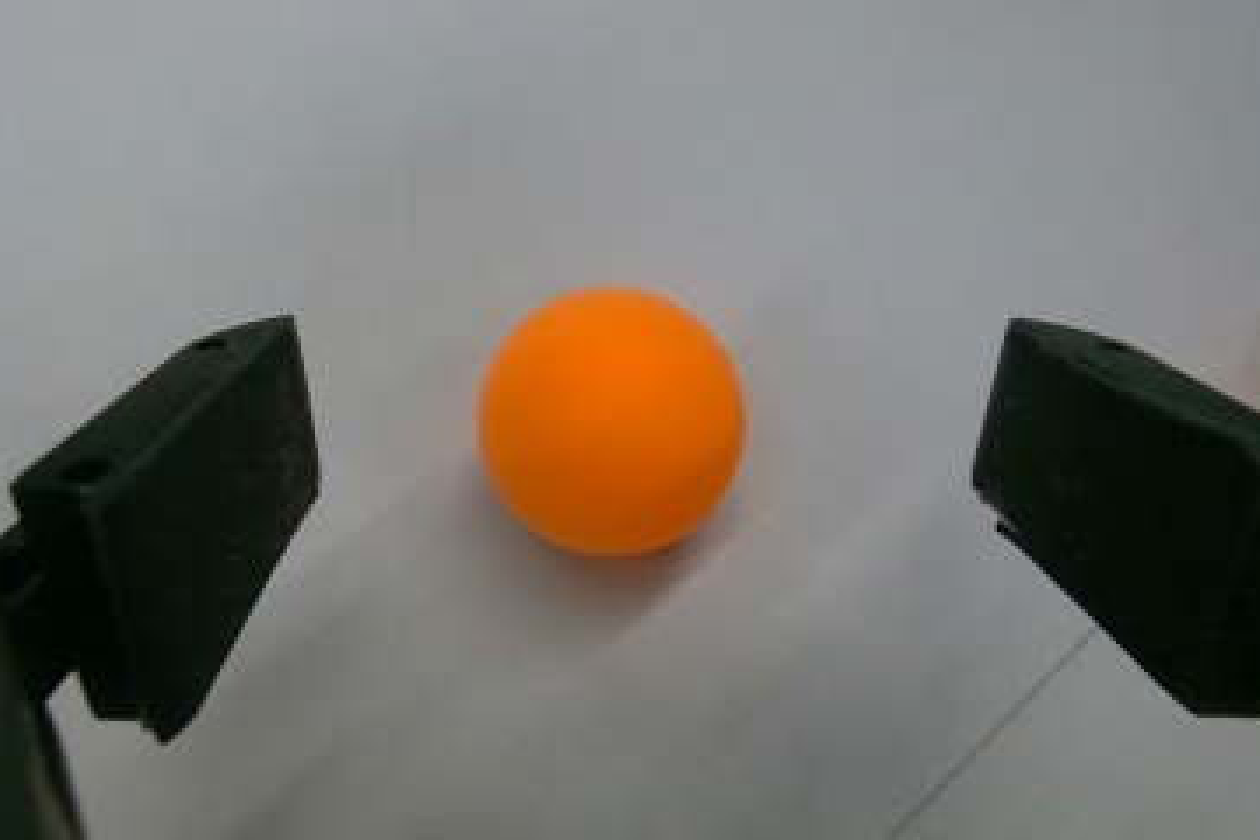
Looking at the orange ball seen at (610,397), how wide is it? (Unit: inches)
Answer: 1.5 in
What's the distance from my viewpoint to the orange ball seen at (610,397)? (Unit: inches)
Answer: 4.0 in
